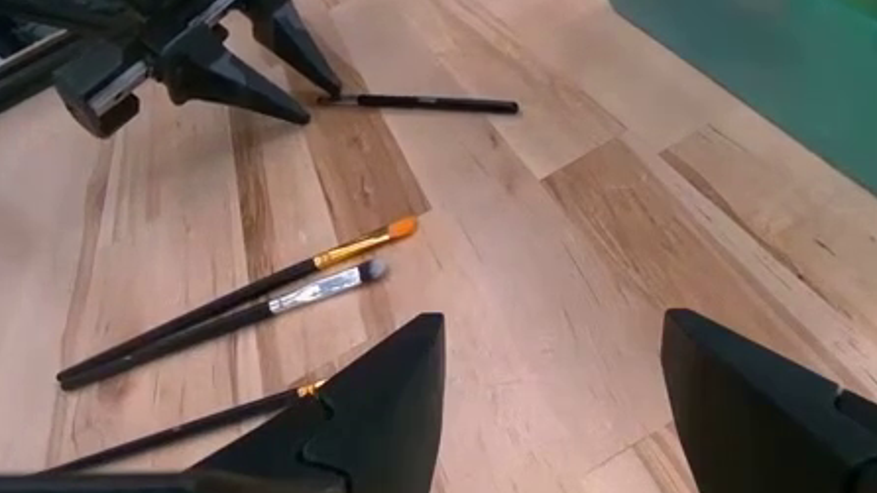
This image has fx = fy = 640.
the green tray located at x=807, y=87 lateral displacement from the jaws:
87mm to the right
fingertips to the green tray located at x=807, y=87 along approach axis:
112mm
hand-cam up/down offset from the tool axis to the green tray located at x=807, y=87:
25mm up
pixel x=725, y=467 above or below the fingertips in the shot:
below
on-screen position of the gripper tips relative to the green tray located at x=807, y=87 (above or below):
below
